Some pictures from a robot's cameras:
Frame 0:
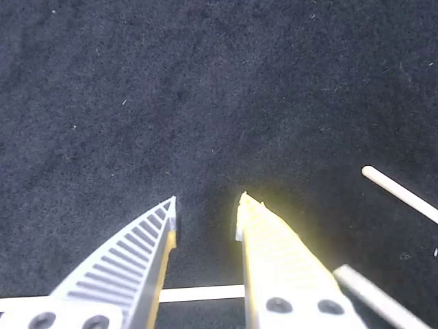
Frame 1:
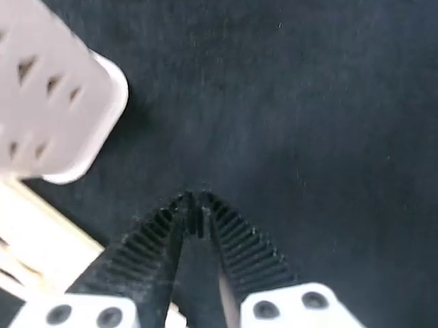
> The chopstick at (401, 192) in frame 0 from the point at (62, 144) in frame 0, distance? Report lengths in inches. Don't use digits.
seven inches
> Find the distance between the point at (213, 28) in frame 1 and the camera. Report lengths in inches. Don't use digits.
seven inches
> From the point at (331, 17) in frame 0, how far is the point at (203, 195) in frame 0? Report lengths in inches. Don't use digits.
four inches
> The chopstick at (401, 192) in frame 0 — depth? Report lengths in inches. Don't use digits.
six inches
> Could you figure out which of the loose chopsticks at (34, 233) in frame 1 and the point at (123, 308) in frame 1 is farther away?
the loose chopsticks at (34, 233) in frame 1
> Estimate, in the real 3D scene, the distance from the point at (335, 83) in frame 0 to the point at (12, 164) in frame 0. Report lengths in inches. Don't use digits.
seven inches
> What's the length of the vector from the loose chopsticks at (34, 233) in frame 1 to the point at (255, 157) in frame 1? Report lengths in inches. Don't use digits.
five inches
